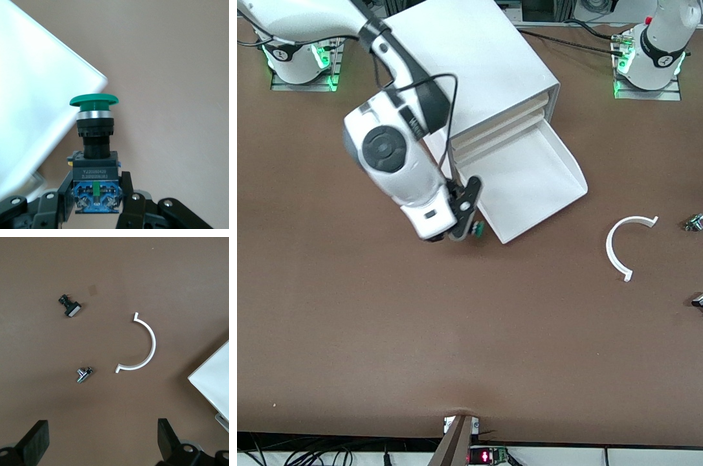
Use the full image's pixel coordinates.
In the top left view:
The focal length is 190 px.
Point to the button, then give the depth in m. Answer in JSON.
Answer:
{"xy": [94, 143], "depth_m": 0.127}

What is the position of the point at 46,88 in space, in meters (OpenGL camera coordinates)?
(-0.101, 0.038, -0.271)

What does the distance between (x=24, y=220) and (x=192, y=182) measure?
0.916 feet

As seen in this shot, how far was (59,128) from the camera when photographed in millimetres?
267

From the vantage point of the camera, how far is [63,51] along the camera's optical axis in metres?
0.270

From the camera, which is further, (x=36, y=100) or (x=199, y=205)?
(x=199, y=205)

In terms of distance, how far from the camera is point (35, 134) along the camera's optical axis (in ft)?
0.890

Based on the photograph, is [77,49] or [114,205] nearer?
[114,205]

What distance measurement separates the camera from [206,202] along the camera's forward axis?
305 mm

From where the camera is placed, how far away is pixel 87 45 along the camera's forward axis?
336mm

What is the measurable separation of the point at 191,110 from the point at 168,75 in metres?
0.071

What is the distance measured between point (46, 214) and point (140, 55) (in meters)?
0.292

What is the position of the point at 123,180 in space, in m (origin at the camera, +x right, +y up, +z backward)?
(0.007, -0.049, -0.139)

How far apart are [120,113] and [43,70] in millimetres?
141

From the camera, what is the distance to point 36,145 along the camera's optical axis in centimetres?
27.1

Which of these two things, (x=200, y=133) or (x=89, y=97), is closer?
(x=89, y=97)

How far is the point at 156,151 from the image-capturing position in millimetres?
316

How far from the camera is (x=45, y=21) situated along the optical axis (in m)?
0.346
